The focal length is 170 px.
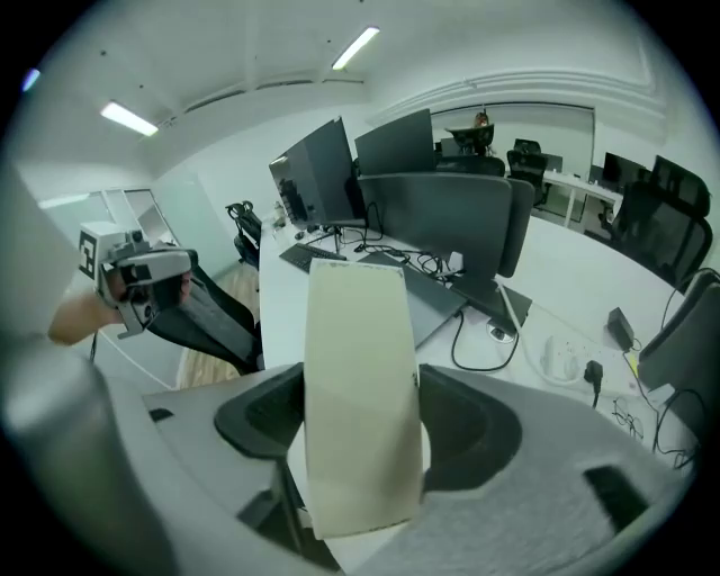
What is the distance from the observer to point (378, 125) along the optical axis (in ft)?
11.088

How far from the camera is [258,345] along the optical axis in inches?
28.11

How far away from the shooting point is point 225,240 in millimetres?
2987

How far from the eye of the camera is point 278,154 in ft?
9.258

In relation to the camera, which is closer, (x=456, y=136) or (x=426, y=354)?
(x=426, y=354)

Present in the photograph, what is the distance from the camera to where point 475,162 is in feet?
2.624

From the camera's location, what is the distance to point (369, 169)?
797 millimetres

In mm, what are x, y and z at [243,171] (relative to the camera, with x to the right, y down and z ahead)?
(-2382, -2243, 2633)

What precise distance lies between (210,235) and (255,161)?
179.4 centimetres

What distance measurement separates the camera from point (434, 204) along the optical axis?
1.337 feet

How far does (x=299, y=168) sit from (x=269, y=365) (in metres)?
0.745

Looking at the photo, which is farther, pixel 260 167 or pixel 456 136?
pixel 260 167

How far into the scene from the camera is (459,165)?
90.0cm

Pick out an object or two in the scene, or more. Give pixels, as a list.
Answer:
- glasses case (359, 387)

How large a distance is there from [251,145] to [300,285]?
388.0 centimetres

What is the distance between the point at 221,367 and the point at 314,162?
1.856m

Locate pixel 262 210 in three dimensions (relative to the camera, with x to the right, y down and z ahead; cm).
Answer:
(-212.6, -154.2, 317.2)
